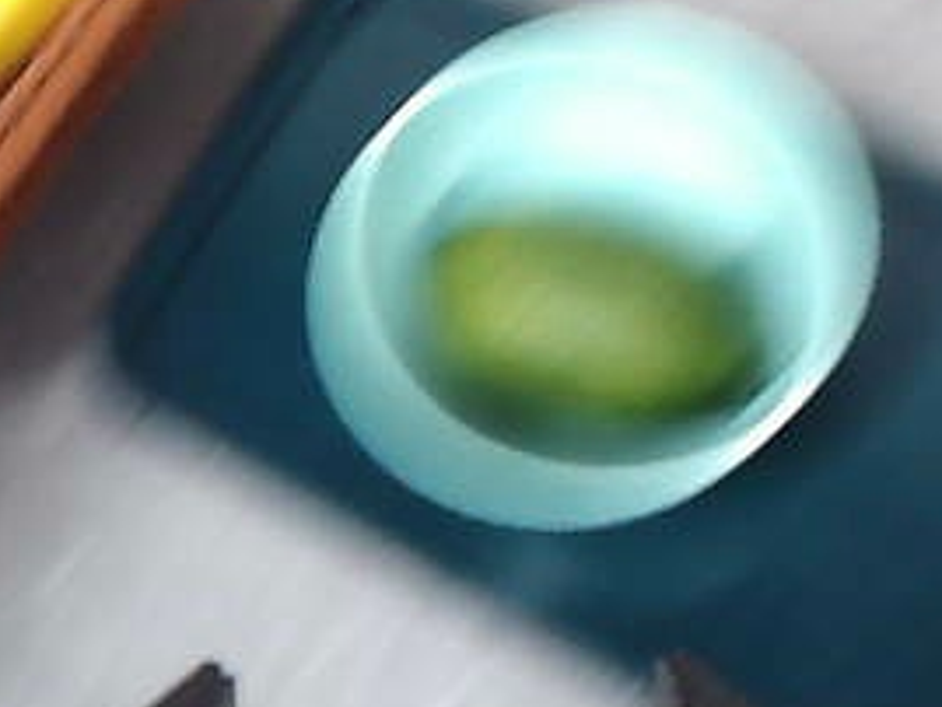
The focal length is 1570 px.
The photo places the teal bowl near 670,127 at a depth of 15.3 inches.
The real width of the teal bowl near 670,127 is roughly 4.6 inches.
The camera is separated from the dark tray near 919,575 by 14.8 inches.
